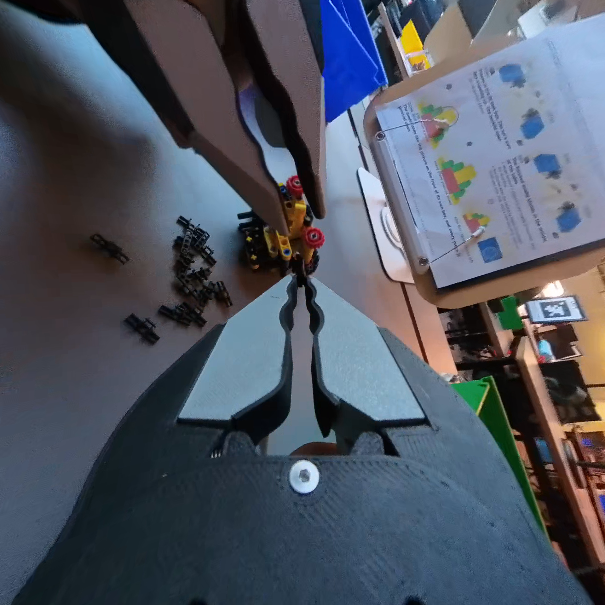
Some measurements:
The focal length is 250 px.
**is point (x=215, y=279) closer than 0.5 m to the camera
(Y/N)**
Y

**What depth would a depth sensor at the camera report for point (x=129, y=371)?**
0.142 m

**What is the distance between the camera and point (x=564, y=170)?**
0.332 m

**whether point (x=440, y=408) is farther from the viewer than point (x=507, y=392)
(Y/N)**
N

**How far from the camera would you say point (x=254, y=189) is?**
0.122 m

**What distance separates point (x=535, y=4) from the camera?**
4.987 m

